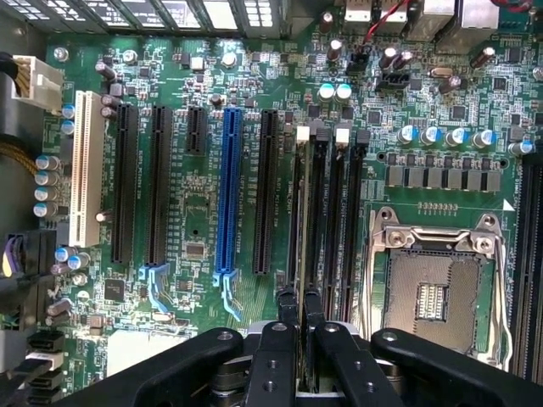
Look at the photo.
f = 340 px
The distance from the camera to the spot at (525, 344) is 0.18 meters.
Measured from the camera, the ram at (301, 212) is 0.19 meters away.
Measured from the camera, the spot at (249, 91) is 0.19 meters away.
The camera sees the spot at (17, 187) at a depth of 0.19 meters.
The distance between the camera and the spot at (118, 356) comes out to 0.19 meters.
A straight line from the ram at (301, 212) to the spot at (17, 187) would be 0.16 meters long.
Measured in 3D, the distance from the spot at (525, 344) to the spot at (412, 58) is 0.17 meters.
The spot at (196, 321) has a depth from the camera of 0.19 meters.
